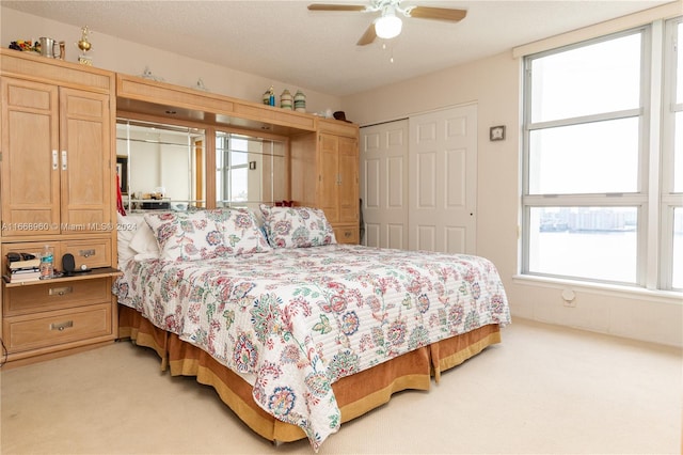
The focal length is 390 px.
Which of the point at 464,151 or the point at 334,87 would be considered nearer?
the point at 464,151

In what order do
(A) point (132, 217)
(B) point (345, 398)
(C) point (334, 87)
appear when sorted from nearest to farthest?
(B) point (345, 398) < (A) point (132, 217) < (C) point (334, 87)

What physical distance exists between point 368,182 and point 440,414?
11.6ft

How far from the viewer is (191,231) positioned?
286 centimetres

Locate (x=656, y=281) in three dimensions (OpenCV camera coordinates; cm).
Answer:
(251, 43, 307)

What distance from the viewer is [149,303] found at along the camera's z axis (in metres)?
2.57

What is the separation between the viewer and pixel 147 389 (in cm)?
224

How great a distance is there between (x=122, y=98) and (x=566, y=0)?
347cm

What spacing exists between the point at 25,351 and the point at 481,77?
450 centimetres

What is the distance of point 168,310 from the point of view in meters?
2.34

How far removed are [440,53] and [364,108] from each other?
4.80 feet

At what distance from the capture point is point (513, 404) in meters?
2.05

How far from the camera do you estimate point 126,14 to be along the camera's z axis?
3016 millimetres

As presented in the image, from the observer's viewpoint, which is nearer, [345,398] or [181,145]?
[345,398]

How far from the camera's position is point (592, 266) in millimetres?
3477

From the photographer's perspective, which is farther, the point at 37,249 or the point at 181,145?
the point at 181,145

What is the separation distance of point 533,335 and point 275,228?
2.37 m

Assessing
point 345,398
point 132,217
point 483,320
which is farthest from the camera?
point 132,217

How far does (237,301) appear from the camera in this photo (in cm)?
183

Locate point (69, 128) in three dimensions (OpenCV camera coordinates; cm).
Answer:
(-196, -71, 279)

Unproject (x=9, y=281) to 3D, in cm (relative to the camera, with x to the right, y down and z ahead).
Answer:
(-207, 34, 241)

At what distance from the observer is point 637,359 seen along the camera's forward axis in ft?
8.75

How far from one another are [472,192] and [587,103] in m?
1.27
